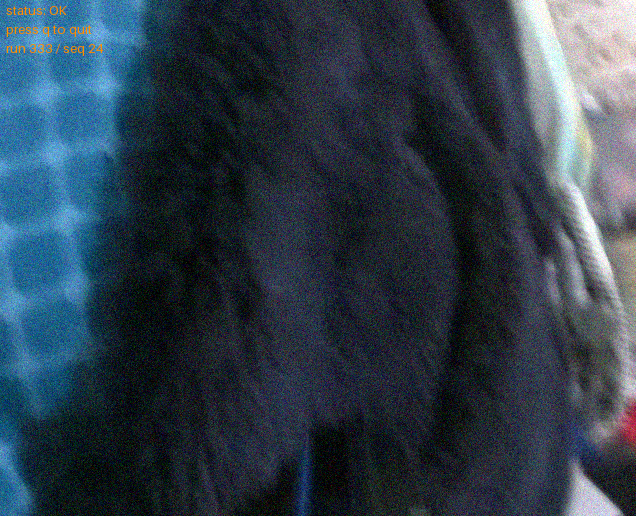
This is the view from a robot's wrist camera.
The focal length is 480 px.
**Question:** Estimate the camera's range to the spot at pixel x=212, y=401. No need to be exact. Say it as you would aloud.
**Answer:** Eighty-four millimetres

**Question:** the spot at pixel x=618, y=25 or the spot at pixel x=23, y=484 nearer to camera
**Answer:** The spot at pixel x=23, y=484

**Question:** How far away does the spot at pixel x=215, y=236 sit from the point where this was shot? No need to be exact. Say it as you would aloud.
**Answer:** Ninety millimetres

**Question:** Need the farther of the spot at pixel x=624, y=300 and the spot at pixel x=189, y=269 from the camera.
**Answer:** The spot at pixel x=624, y=300

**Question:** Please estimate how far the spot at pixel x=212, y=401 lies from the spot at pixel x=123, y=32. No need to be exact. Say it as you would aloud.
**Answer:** Seventy-five millimetres

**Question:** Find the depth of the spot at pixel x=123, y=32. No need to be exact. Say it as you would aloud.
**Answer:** Eighty-one millimetres

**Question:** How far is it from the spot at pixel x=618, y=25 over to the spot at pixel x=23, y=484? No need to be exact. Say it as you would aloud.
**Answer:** One thousand eight hundred forty-seven millimetres

